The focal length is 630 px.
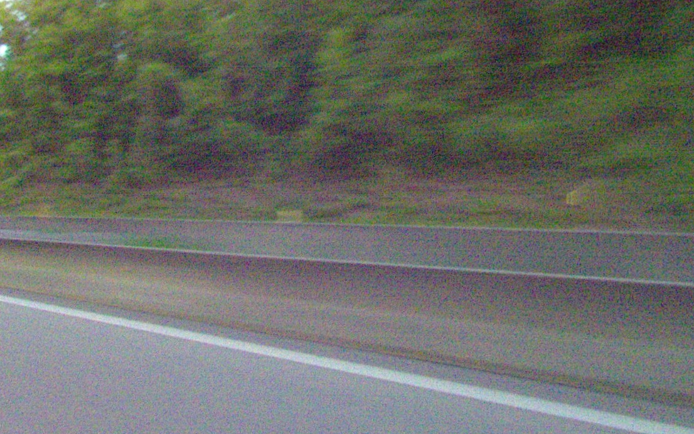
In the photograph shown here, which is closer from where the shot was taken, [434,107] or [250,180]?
[434,107]

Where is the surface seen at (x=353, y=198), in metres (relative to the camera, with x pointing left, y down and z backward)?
(-0.28, -1.04, -35.83)

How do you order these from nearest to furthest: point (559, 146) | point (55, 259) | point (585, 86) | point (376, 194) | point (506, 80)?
point (55, 259) < point (559, 146) < point (376, 194) < point (585, 86) < point (506, 80)

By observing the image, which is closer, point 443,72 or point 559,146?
point 559,146

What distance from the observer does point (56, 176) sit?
55582 mm

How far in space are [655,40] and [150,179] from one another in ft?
107

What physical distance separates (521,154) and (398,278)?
2774 centimetres

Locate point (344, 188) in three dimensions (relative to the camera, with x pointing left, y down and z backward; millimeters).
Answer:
(251, -1624, -37445)

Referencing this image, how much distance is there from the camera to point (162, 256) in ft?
26.4

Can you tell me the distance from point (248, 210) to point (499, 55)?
17193 millimetres

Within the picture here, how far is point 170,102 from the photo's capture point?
49.8 m

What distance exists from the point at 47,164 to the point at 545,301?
2488 inches

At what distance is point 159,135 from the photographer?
4787 centimetres

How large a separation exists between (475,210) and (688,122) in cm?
1133

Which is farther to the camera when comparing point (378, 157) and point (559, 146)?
point (378, 157)

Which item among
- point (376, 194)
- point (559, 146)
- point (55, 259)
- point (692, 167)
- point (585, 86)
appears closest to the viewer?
point (55, 259)

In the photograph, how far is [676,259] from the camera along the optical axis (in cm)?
712

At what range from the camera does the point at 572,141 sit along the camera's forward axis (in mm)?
31201

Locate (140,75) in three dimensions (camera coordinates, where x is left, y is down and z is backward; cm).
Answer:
(1642, -1094, -4770)

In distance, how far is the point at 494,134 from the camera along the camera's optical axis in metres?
37.6

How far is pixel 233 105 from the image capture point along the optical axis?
44.1 metres

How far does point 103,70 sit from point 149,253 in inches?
2088

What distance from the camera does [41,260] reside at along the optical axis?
31.6 ft
